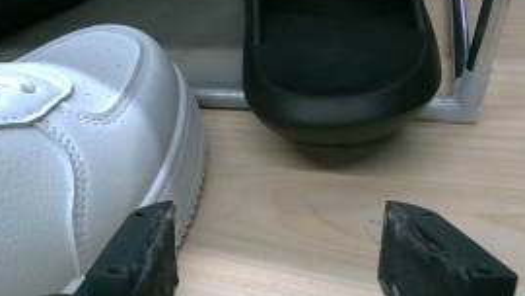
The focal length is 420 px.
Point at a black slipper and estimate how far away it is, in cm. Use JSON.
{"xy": [341, 63], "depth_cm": 19.2}
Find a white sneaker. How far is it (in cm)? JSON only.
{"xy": [0, 160], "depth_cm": 11.4}
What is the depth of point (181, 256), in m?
0.17
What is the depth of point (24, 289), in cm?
11.3
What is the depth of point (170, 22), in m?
0.33
